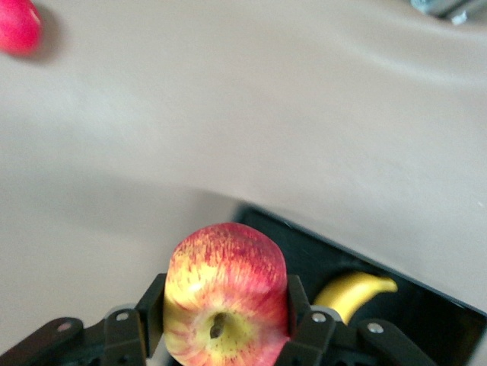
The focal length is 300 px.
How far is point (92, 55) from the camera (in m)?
0.37
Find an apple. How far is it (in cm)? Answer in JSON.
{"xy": [224, 293], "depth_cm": 12.8}
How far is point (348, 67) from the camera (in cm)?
39.1
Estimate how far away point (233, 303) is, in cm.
12.9
